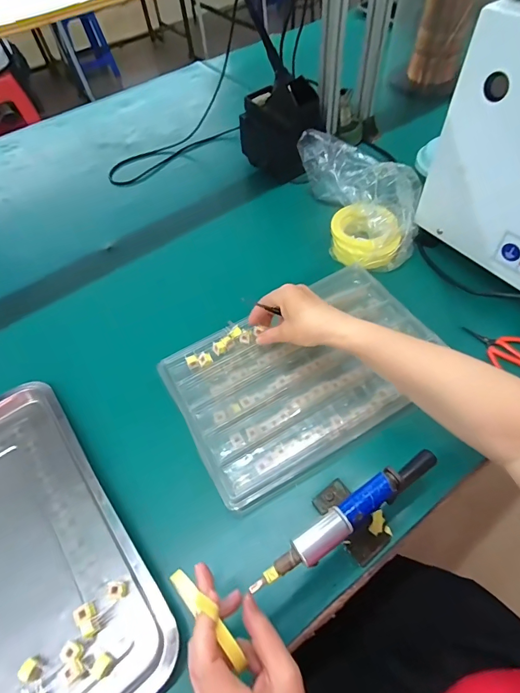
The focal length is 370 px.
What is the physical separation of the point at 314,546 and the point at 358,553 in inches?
5.09

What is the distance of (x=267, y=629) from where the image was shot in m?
0.290

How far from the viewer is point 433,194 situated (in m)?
0.543

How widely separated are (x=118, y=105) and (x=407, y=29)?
70.5cm

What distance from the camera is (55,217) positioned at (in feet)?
2.504

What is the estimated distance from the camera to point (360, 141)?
782mm

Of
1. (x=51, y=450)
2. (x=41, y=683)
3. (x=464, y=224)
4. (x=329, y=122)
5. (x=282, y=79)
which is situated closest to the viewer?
(x=41, y=683)

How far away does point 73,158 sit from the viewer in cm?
84.2

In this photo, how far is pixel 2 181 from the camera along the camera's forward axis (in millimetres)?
814

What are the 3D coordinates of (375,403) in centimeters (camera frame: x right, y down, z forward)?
(14.1, 6.9, 45.6)

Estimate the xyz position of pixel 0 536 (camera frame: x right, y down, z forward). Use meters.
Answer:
(-0.294, 0.215, 0.422)

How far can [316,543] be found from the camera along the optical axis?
0.287 metres

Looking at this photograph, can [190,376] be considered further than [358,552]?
Yes

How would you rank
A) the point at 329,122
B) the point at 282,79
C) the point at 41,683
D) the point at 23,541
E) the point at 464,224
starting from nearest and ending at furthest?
the point at 41,683, the point at 23,541, the point at 464,224, the point at 282,79, the point at 329,122

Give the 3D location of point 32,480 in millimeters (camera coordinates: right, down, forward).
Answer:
(-277, 163, 454)

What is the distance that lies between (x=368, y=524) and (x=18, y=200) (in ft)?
2.911

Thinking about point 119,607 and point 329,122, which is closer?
point 119,607

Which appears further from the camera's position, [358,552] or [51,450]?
[51,450]

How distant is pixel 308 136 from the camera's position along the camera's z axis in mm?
641

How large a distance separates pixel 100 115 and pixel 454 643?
1.215 meters

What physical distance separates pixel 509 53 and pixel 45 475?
69.7cm

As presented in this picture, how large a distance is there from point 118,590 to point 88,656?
57mm

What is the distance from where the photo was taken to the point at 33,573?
399 millimetres
